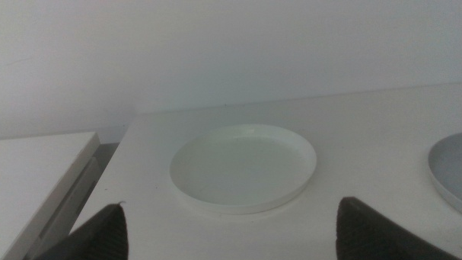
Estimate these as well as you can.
Prompt: After going 100 millimeters forward, am I still short of the white bowl near (241,168)?
Response: Yes

Prompt: How far do the fingertips need to slide left or right to match up with the grey bowl near (446,153)? No need to be exact.
Response: 271 millimeters right

Prompt: How far does the white bowl near (241,168) sit to either side of the jaws? No need to be exact.
Response: 24 millimeters right

Prompt: Along the approach direction, how far is the grey bowl near (446,153) past the fingertips? No need to be exact.
Response: About 286 millimeters

